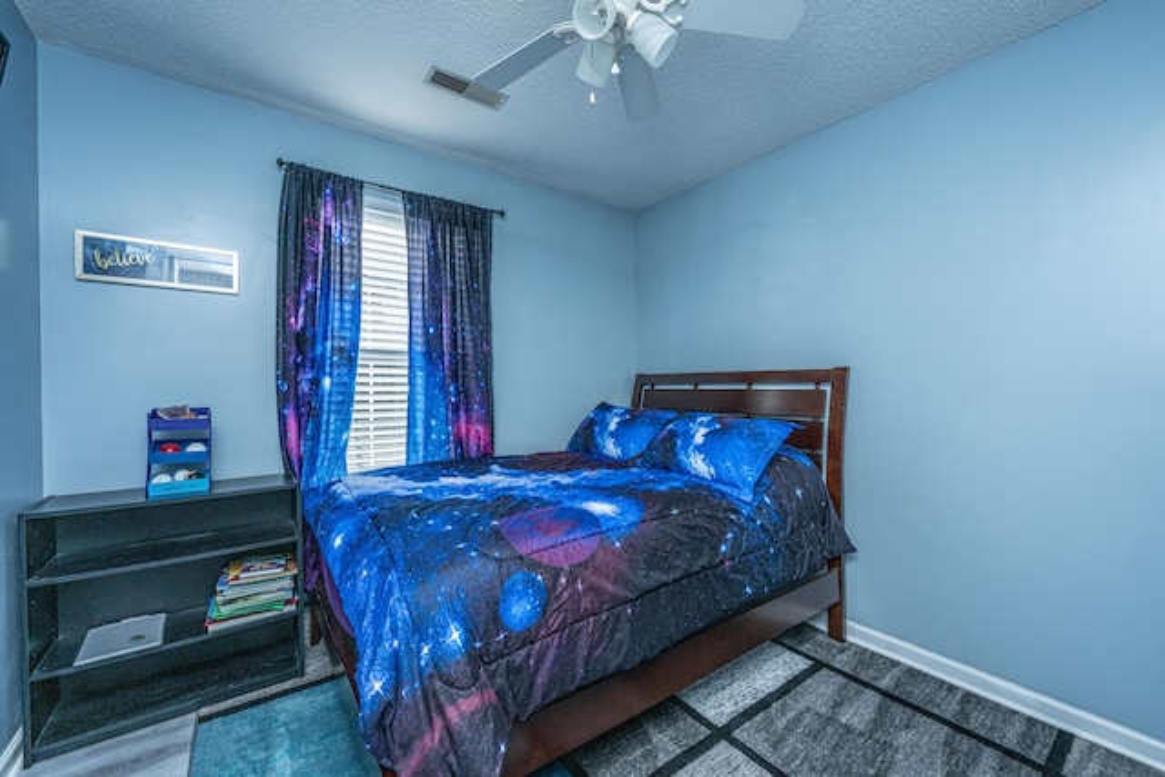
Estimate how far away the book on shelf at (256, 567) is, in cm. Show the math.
Endpoints: (223, 572), (296, 563)
True size ≈ 32.7 cm
Apparent size = √((296 - 223)² + (572 - 563)²) = 74 px
Focal length ≈ 480 px
Depth = focal length · true size / apparent size = 480 · 32.7 / 74 = 212.1 cm
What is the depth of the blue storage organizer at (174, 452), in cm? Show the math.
Endpoints: (178, 406), (178, 497)
True size ≈ 38.0 cm
Apparent size = 497 - 406 = 91 px
Depth = focal length · true size / apparent size = 480 · 38.0 / 91 = 200.4 cm
